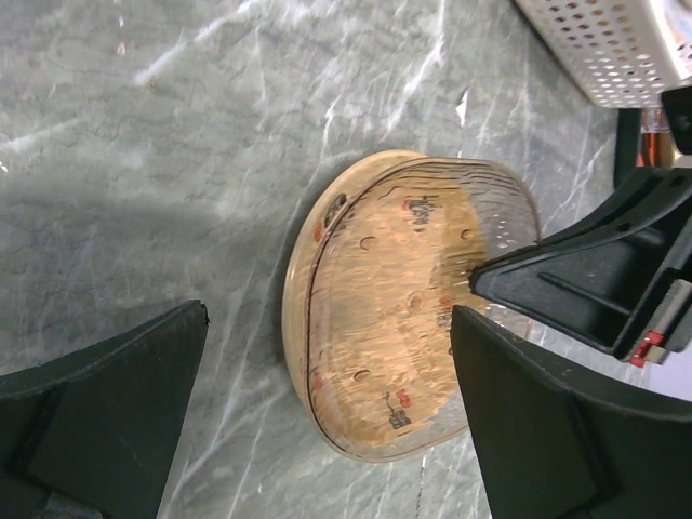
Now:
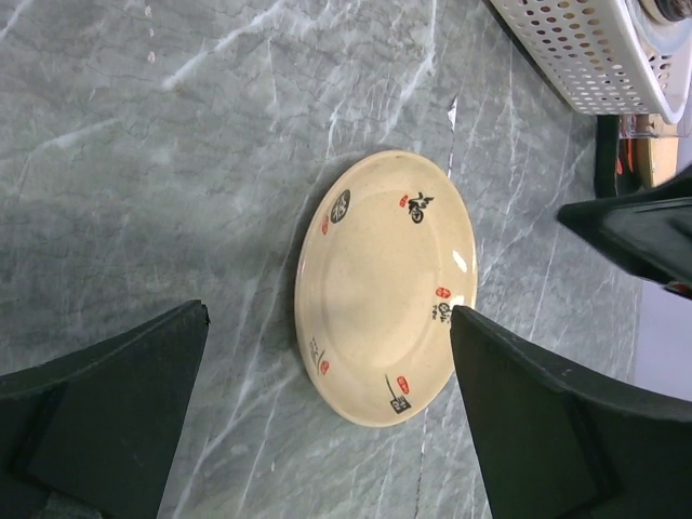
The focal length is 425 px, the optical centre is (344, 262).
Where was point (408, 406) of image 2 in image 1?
[408, 421]
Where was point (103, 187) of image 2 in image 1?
[66, 195]
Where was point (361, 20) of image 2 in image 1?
[362, 6]
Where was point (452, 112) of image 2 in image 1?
[461, 107]
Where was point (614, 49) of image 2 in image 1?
[640, 37]
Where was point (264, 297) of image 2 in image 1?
[250, 310]
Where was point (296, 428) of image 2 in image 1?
[286, 447]
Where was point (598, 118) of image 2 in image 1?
[619, 112]
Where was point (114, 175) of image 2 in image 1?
[78, 182]
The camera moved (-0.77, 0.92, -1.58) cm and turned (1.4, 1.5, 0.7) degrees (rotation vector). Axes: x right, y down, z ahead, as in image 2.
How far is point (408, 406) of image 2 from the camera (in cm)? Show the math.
Same point in image 1: (408, 421)
Lens distortion: small
Corrected for the turn = (408, 421) rotated by (-1.4, -1.5, -0.7) degrees = (399, 432)
Disparity in y = 432 − 406 = 26 px
Pixels from centre = 432 − 262 = 170 px
Depth = (focal length × move down − pixels from centre × move ahead) ÷ disparity = (425 × 0.92 − 170 × (-1.58)) ÷ 26 = (391 − (-268.6)) ÷ 26 = 659.6 ÷ 26 = 25.4 cm
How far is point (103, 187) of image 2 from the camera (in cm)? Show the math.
Same point in image 1: (66, 195)
Lens distortion: small
Corrected for the turn = (66, 195) rotated by (-1.4, -1.5, -0.7) degrees = (50, 208)
Disparity in x = 50 − 103 = -53 px
Pixels from centre = 50 − 344 = -294 px
Depth = (focal length × move right − pixels from centre × move ahead) ÷ disparity = (425 × (-0.77) − (-294) × (-1.58)) ÷ (-53) = (-327.25 − 464.52) ÷ (-53) = -791.77 ÷ (-53) = 14.9 cm
